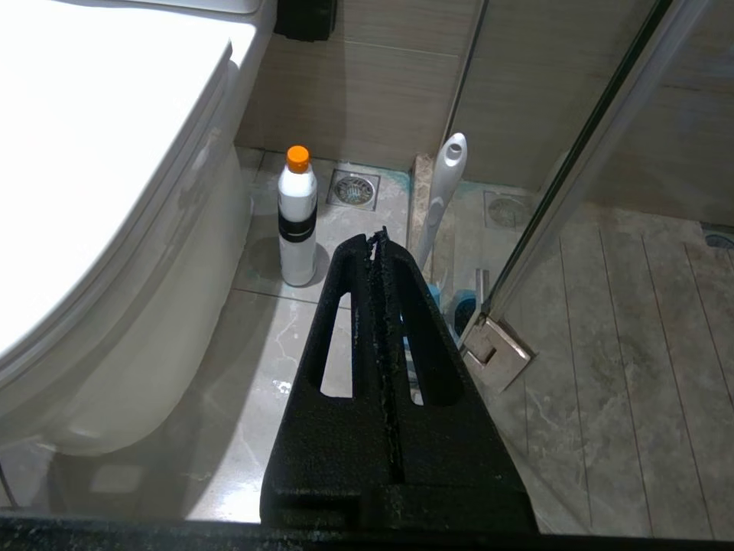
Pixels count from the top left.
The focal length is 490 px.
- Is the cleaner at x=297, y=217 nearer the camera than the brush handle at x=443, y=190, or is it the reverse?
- The brush handle.
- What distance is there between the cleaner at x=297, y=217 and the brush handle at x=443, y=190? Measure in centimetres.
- Roughly 29.4 cm.
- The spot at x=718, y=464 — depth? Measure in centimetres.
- Roughly 77.2 cm.
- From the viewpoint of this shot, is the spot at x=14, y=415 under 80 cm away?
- Yes.
